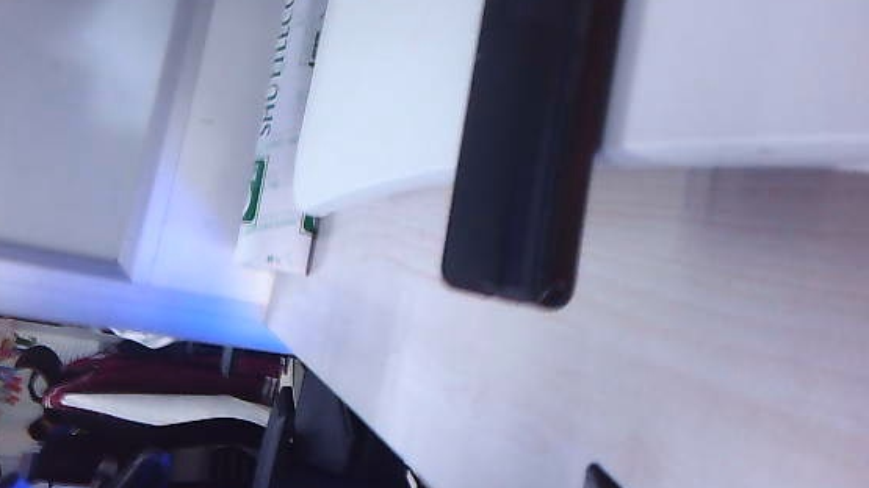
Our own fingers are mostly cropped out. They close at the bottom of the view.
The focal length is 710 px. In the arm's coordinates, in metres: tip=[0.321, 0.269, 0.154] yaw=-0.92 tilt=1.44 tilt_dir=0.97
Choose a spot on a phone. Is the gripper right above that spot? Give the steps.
Phone: at (540, 80)
Spot straight below the gripper: below the picture
Error right in the picture ≈ -0.025 m
Error up in the picture ≈ 0.139 m
Picture right, in the arm's axes = (cos(yaw), sin(yaw)) = (cos(-0.92), sin(-0.92)) = (0.606, -0.796)
Picture up, in the arm's axes = (-sin(yaw), cos(yaw)) = (0.796, 0.606)
Move = error right × picture right + error up × picture up = -0.025 × (0.606, -0.796) + 0.139 × (0.796, 0.606) = (0.095, 0.104) m
New position = tip + move = (0.321, 0.269) + (0.095, 0.104) = (0.416, 0.373) m
Length of the move = √(0.095² + 0.104²) = 0.141 m
Lined up (within 0.02 m)? 0.141 ≥ 0.02, so no
